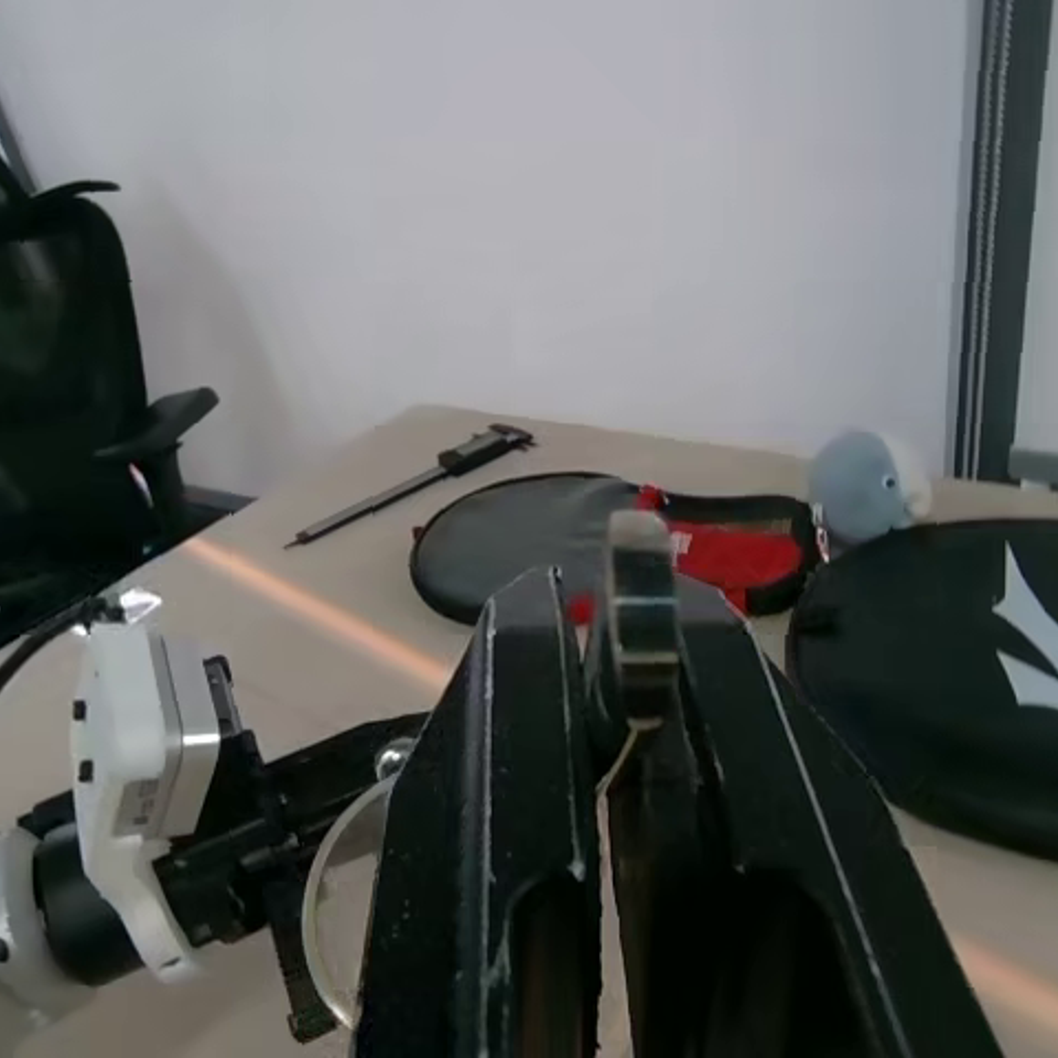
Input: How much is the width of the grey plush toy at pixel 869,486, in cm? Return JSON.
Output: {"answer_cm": 6.2}
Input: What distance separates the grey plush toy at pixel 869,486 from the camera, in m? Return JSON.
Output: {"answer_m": 0.503}
